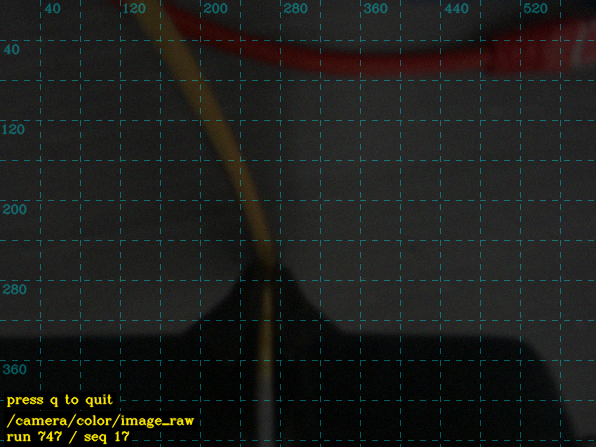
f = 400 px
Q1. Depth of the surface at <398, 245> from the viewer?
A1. Approximately 0.160 metres.

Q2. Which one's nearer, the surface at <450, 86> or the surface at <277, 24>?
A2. The surface at <277, 24> is nearer.

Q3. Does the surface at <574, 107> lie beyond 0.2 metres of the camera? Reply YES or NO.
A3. NO.

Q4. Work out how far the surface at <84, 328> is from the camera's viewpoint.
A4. 0.149 metres or so.

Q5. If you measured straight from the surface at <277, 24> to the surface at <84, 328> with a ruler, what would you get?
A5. Estimated: 0.128 metres.

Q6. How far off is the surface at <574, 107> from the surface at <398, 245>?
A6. 0.076 metres

